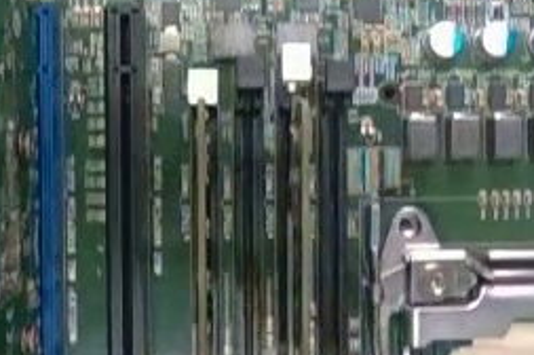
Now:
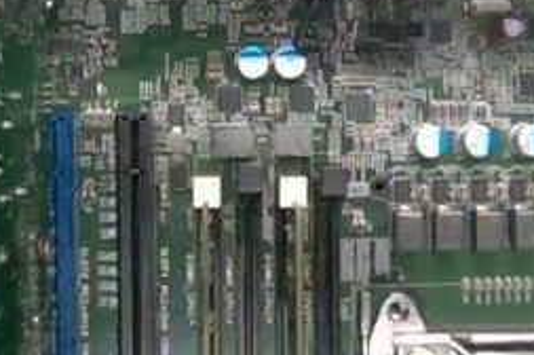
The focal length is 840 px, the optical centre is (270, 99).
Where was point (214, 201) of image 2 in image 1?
[210, 98]
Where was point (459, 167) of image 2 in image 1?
[475, 72]
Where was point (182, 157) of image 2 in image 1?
[177, 58]
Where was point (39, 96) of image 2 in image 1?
out of view
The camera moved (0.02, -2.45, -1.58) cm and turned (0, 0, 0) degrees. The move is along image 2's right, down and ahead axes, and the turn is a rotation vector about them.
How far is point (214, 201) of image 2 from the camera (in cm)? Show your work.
Match in image 1: (210, 98)
Lens distortion: small
Corrected for the turn = (210, 98) rotated by (0, 0, 0) degrees = (210, 98)
Parallax in y = 98 - 201 = -103 px
Pixels from centre = 98 - 99 = -1 px
Depth = (focal length * move down - pixels from centre * move ahead) / parallax = (840 * (-2.45) - (-1) * (-1.58)) / (-103) = (-2058 - 1.58) / (-103) = -2059.58 / (-103) = 20.0 cm
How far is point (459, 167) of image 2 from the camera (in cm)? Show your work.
Match in image 1: (475, 72)
Lens distortion: small
Corrected for the turn = (475, 72) rotated by (0, 0, 0) degrees = (475, 72)
Parallax in y = 72 - 167 = -95 px
Pixels from centre = 72 - 99 = -27 px
Depth = (focal length * move down - pixels from centre * move ahead) / parallax = (840 * (-2.45) - (-27) * (-1.58)) / (-95) = (-2058 - 42.66) / (-95) = -2100.66 / (-95) = 22.1 cm
